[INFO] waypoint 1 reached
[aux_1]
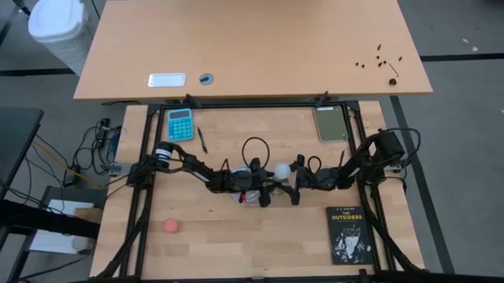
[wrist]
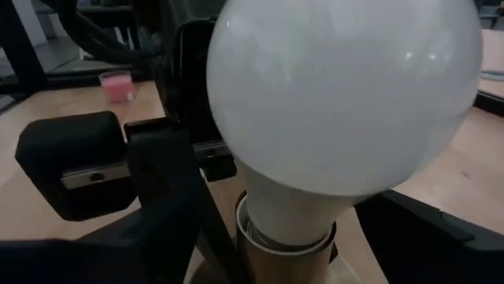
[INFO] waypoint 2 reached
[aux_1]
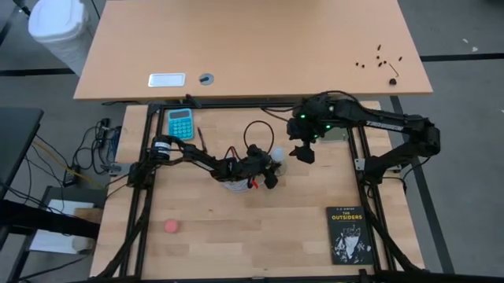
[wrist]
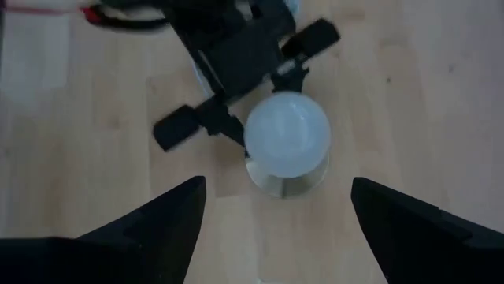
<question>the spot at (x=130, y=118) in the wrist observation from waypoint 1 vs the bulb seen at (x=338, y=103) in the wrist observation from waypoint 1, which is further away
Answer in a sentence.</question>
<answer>The spot at (x=130, y=118) in the wrist observation from waypoint 1 is the more distant one.</answer>
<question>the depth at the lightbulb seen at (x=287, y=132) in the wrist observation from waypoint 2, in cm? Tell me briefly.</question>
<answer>Roughly 17.4 cm from the viewpoint.</answer>
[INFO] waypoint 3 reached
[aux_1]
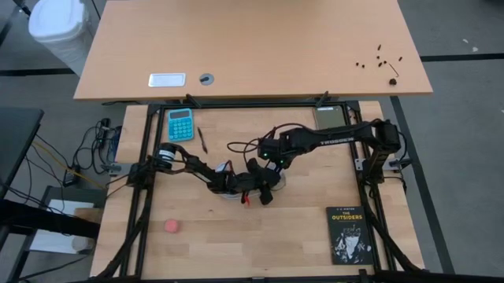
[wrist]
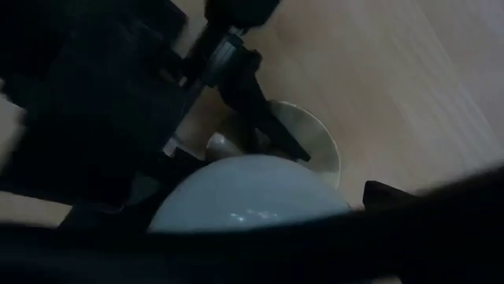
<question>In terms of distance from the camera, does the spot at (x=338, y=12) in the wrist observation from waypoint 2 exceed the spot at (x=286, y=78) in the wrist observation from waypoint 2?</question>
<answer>Yes.</answer>
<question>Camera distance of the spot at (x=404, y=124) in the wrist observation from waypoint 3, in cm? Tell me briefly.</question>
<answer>Around 18.3 cm.</answer>
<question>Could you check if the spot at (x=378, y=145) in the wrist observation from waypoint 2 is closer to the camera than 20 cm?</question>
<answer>No.</answer>
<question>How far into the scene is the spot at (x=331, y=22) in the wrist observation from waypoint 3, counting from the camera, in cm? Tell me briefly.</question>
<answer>About 18.1 cm.</answer>
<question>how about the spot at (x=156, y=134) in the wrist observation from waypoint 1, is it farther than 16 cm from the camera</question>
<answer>No.</answer>
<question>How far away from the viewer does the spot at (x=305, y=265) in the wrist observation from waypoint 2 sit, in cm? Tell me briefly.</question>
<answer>Maybe 28.4 cm.</answer>
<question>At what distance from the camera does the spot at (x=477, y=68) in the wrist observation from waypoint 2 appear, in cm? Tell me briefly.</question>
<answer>Roughly 29.6 cm.</answer>
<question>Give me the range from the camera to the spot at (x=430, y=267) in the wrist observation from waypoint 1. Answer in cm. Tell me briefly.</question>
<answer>About 6.4 cm.</answer>
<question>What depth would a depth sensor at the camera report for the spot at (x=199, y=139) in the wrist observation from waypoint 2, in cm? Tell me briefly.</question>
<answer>Close to 32.9 cm.</answer>
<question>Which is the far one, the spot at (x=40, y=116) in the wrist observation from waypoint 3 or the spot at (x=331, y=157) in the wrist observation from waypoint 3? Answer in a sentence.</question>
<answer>The farther one is the spot at (x=331, y=157) in the wrist observation from waypoint 3.</answer>
